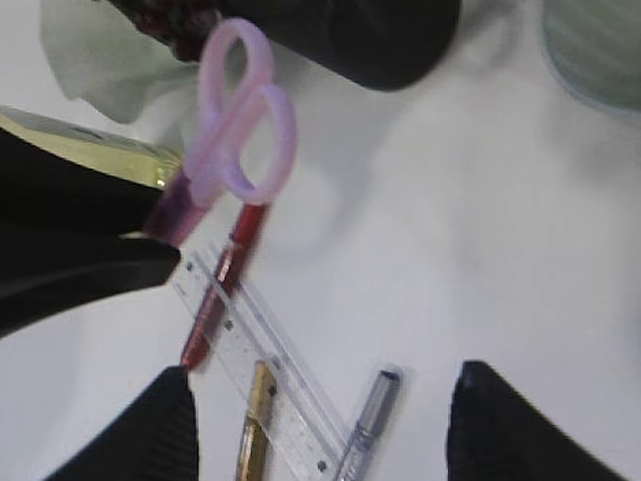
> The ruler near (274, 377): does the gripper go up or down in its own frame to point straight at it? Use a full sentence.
In the gripper's own frame, the vertical direction toward the ruler near (274, 377) is down.
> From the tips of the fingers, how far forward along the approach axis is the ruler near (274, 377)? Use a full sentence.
The forward distance from the fingertips along the approach axis to the ruler near (274, 377) is 23.3 cm.
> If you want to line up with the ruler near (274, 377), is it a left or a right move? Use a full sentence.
To reach the ruler near (274, 377), the hand has to go left.
